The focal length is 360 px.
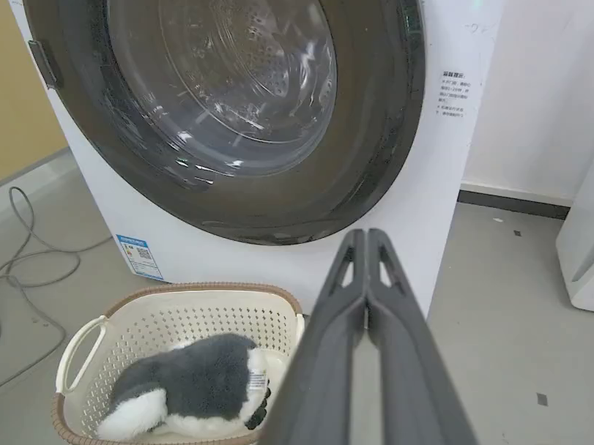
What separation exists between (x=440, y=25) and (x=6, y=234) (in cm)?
114.8

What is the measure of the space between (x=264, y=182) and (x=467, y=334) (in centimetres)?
48.2

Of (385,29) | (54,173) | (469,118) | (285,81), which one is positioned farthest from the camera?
(54,173)

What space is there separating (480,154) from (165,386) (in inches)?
32.86

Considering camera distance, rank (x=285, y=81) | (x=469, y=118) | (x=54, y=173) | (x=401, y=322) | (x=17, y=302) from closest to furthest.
(x=401, y=322)
(x=469, y=118)
(x=285, y=81)
(x=17, y=302)
(x=54, y=173)

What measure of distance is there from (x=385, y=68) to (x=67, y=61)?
409mm

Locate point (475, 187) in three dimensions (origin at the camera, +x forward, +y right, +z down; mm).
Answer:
(922, 489, -96)

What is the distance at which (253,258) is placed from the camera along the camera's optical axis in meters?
0.633

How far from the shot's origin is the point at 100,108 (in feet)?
1.733

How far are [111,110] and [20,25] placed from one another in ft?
0.518

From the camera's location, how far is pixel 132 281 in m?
0.847

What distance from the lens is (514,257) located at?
2.602ft

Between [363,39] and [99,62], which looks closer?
[363,39]

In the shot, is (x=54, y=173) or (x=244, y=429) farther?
(x=54, y=173)

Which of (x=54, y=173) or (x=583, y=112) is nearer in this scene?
(x=583, y=112)

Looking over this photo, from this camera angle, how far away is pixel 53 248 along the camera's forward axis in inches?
37.90

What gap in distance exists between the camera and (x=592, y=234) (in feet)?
1.947

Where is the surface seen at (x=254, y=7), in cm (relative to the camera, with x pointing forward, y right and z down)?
(43.0, -4.9, -25.2)

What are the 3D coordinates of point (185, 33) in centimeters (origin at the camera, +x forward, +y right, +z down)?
(48.9, -14.1, -24.5)

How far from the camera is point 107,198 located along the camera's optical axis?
2.234 ft

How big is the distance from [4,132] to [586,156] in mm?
1495

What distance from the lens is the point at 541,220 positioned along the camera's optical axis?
88.7 cm

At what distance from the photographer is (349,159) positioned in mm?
410
